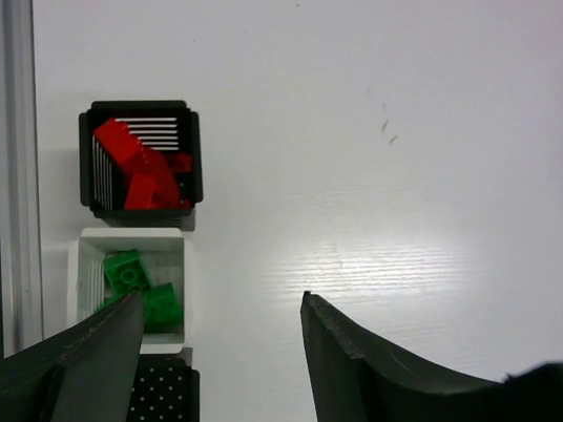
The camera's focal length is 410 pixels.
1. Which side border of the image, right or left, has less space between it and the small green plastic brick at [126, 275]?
left
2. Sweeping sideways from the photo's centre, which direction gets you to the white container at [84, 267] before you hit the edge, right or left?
left
